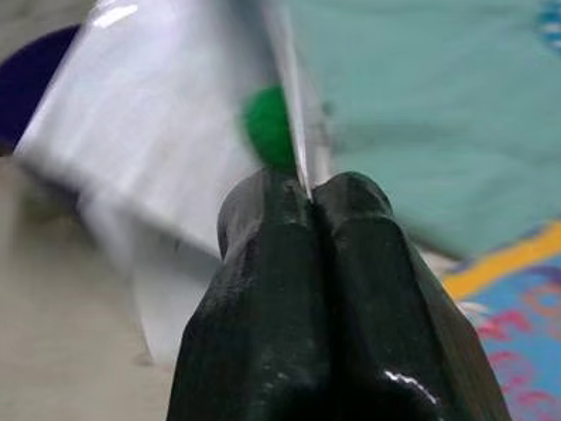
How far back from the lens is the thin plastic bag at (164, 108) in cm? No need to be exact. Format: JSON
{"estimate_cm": 12}
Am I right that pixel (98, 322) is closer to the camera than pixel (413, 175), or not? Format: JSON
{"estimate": false}
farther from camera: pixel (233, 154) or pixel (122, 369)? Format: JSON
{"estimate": "pixel (122, 369)"}
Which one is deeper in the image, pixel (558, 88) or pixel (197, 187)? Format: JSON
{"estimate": "pixel (558, 88)"}
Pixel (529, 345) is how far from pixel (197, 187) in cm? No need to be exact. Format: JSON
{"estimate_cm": 30}
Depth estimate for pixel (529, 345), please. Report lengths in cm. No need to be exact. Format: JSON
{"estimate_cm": 35}
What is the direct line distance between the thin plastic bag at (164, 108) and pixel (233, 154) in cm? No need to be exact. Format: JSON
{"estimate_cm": 2}
